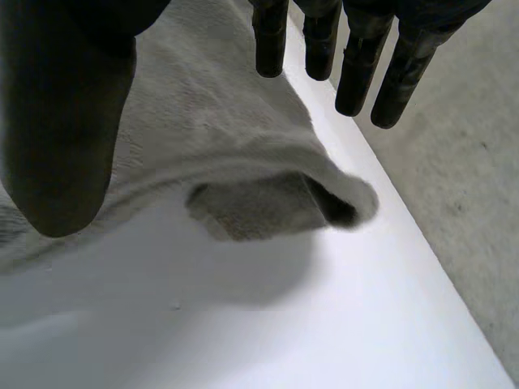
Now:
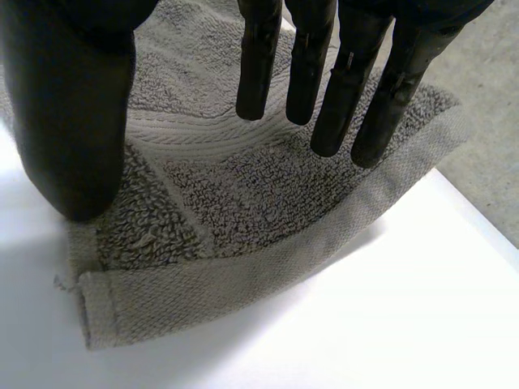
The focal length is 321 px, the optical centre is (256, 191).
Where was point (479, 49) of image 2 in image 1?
[511, 167]
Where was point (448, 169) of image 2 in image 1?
[457, 276]
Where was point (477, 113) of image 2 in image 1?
[497, 228]
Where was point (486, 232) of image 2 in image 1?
[478, 355]
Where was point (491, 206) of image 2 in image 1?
[494, 328]
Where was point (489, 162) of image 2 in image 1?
[500, 281]
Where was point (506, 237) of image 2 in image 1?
[504, 367]
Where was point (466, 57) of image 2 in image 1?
[497, 170]
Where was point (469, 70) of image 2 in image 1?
[497, 183]
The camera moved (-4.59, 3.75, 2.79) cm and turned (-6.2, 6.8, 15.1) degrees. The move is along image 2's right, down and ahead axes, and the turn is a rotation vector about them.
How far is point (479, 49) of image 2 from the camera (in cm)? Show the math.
In image 1: (511, 167)
Lens distortion: small
Corrected for the turn = (511, 167) rotated by (6.2, -6.8, -15.1) degrees = (441, 78)
Parallax in x = 441 - 479 = -38 px
Pixels from centre = 441 - 256 = 185 px
Depth = (focal length * move right - pixels from centre * move ahead) / parallax = (321 * (-4.59) - 185 * 2.79) / (-38) = (-1473.39 - 516.15) / (-38) = -1989.54 / (-38) = 52.4 cm
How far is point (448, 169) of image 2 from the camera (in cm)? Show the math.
In image 1: (457, 276)
Lens distortion: small
Corrected for the turn = (457, 276) rotated by (6.2, -6.8, -15.1) degrees = (415, 190)
Parallax in x = 415 - 448 = -33 px
Pixels from centre = 415 - 256 = 159 px
Depth = (focal length * move right - pixels from centre * move ahead) / parallax = (321 * (-4.59) - 159 * 2.79) / (-33) = (-1473.39 - 443.61) / (-33) = -1917 / (-33) = 58.1 cm
